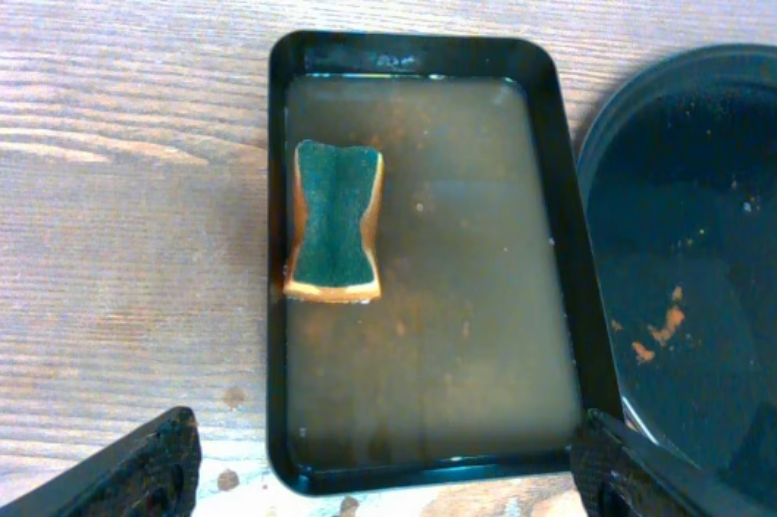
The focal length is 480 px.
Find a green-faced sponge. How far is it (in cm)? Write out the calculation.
Location: (332, 276)
Edges: (331, 301), (343, 147)
Apparent size = sqrt((343 - 331)**2 + (301 - 147)**2) = 154 px
Real size ~ 9.1 cm
Distance = focal length * real size / apparent size = 480 * 9.1 / 154 = 28.4 cm
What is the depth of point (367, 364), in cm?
27.7
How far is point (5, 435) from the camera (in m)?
0.248
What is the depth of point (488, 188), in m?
0.320
